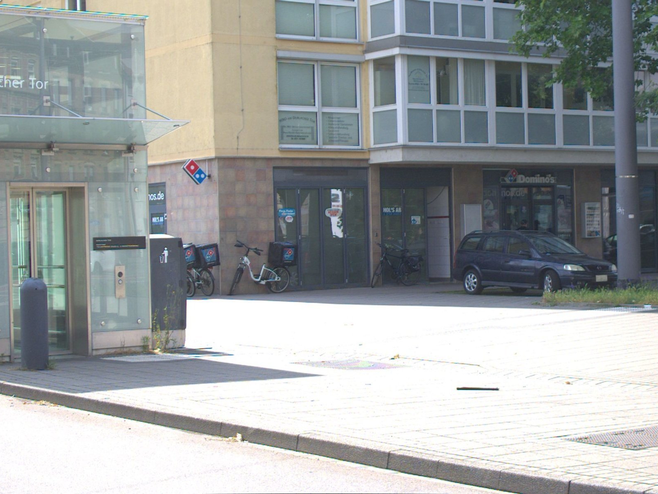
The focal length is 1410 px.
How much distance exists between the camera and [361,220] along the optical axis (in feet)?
119

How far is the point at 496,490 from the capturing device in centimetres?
858

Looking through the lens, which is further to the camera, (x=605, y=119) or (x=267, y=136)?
(x=605, y=119)

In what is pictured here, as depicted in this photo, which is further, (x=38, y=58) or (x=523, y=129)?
(x=523, y=129)

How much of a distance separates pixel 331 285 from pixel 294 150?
138 inches

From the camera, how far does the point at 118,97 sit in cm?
1780

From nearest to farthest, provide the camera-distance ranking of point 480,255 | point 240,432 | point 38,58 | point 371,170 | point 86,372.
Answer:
point 240,432, point 86,372, point 38,58, point 480,255, point 371,170

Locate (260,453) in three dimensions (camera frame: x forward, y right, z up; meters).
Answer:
(10.55, -0.51, -1.53)

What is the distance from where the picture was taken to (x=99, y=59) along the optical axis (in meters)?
17.7

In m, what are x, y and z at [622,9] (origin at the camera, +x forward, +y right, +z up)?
(28.29, 5.87, 4.72)

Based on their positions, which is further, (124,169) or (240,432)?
(124,169)

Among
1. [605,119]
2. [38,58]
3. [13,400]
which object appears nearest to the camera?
[13,400]

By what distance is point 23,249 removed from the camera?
55.8ft

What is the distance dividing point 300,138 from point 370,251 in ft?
11.6

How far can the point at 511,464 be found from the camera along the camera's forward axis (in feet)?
30.2

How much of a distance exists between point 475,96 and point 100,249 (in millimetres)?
20061

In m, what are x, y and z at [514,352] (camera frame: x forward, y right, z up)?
(17.56, 2.31, -1.30)

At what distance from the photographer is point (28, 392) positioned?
13764 mm

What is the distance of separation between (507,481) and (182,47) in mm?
27574

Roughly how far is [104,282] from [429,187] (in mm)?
20214

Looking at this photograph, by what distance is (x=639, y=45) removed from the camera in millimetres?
25534

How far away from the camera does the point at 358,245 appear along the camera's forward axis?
118ft

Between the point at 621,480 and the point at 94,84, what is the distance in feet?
35.0
